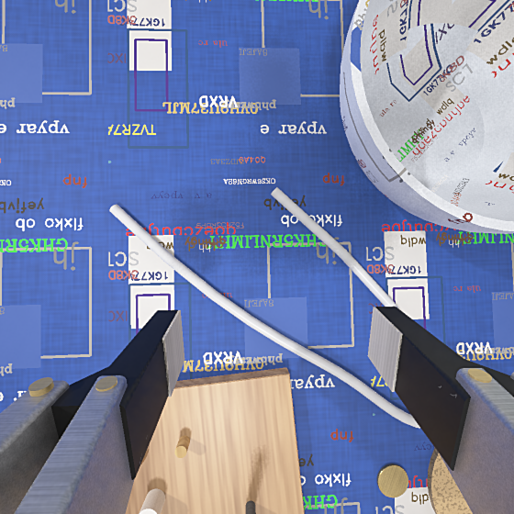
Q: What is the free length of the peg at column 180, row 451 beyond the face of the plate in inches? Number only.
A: 0.4
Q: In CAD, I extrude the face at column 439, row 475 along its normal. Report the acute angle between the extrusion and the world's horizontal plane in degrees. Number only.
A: 90
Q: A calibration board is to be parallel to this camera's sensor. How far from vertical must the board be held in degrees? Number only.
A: 86
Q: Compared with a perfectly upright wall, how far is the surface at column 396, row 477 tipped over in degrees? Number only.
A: 90
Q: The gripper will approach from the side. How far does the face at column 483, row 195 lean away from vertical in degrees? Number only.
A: 43
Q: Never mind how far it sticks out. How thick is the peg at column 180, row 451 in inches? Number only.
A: 0.3
